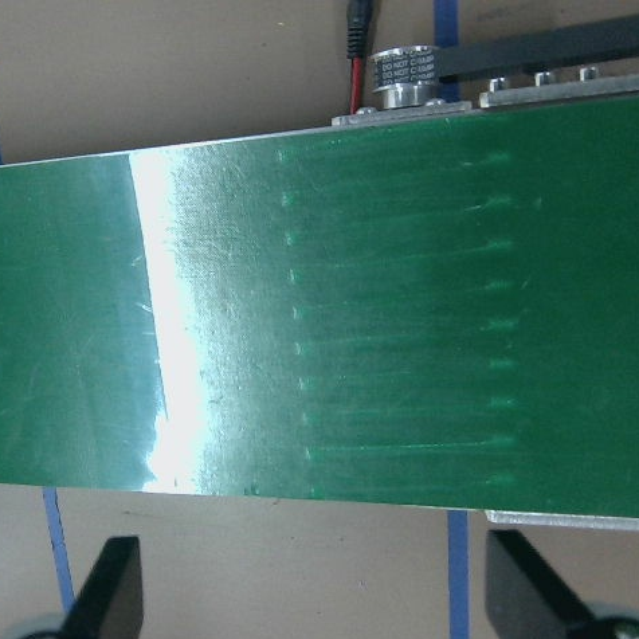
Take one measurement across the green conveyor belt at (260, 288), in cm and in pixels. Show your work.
True span ≈ 14.8 cm
Edge pixels: (260, 138), (260, 494)
Span in the image = 494 − 138 = 356 px
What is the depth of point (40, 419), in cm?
29.3
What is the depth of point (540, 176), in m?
0.212
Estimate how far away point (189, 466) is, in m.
0.276
